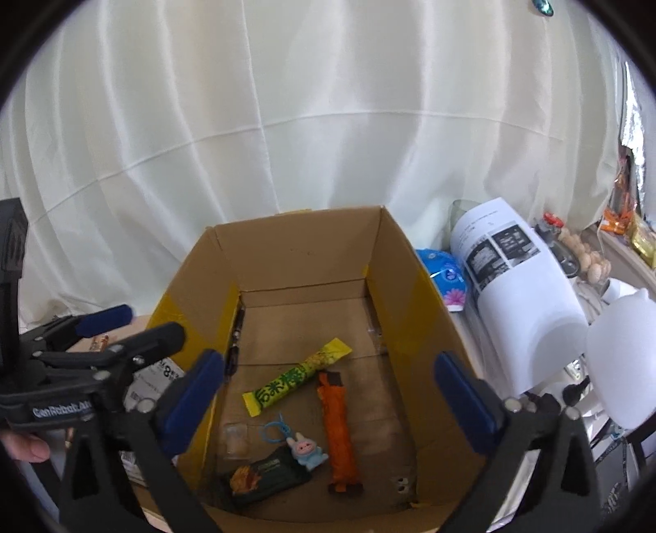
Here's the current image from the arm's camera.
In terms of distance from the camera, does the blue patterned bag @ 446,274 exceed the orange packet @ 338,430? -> yes
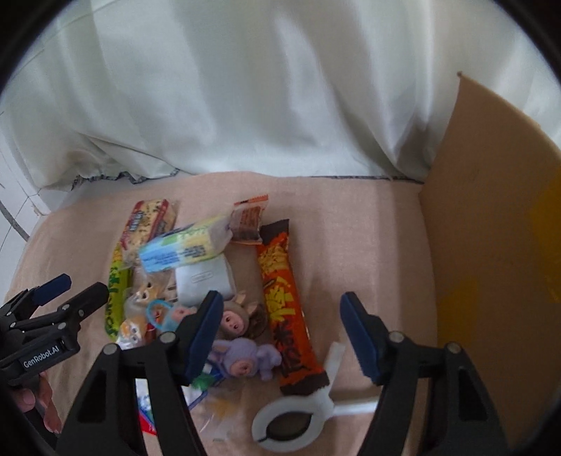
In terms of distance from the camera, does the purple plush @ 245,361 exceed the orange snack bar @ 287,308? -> no
